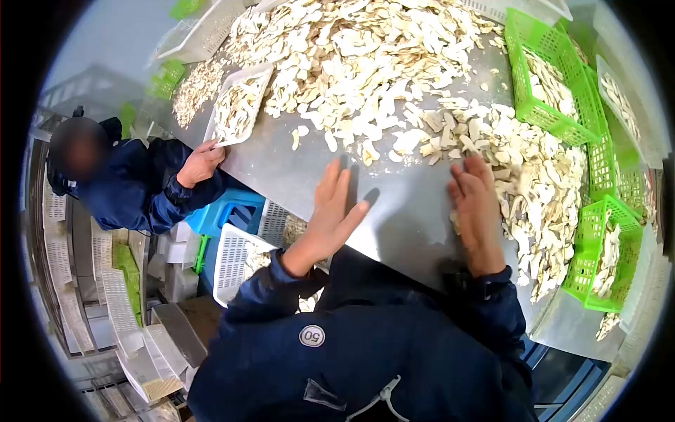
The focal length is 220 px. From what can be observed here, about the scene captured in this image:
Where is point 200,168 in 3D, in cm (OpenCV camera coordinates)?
(-38.0, -10.3, 44.9)

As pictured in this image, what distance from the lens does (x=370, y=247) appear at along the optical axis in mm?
380

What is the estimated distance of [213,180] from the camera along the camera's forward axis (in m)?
0.763

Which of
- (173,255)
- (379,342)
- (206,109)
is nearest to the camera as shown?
(379,342)

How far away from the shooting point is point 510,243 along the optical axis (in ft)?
1.034

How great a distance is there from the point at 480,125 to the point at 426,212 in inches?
8.30

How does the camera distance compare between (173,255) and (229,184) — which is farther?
(173,255)

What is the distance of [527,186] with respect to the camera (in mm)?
288

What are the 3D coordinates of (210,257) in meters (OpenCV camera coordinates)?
(-1.197, 0.427, 1.547)

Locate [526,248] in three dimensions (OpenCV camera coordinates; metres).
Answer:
(0.334, 0.076, 0.299)

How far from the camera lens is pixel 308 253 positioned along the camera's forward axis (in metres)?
0.309

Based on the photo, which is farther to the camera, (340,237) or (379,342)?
(340,237)

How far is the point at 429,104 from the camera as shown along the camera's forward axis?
0.377 meters

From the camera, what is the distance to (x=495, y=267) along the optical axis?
0.822 feet

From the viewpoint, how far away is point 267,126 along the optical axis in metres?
0.470

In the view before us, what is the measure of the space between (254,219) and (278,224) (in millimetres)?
145

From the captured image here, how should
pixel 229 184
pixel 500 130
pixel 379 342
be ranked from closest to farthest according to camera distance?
1. pixel 379 342
2. pixel 500 130
3. pixel 229 184

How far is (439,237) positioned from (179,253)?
176.9cm

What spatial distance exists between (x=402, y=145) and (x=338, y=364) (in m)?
0.363

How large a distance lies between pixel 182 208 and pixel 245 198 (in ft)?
1.630

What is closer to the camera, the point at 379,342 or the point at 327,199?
the point at 379,342

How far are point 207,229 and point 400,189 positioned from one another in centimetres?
93.3

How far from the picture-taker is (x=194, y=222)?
831 millimetres
